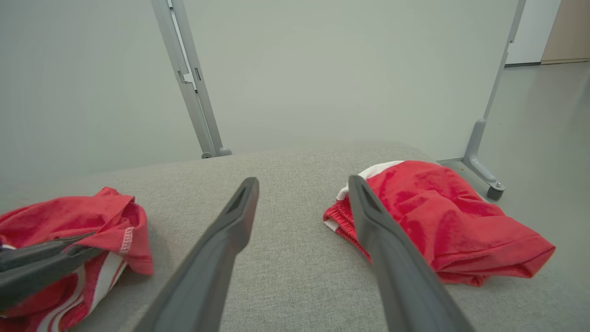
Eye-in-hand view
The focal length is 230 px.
### Camera distance of the slanted grey metal post at (188, 78)? (Unit: cm) Digits only.
66.4

### What's the distance between the slanted grey metal post at (188, 78) and the spot at (127, 261)? (Unit: cm) Digits only.
59.9

### Which one's further back, the spot at (172, 99) or the spot at (453, 289)?
spot at (172, 99)

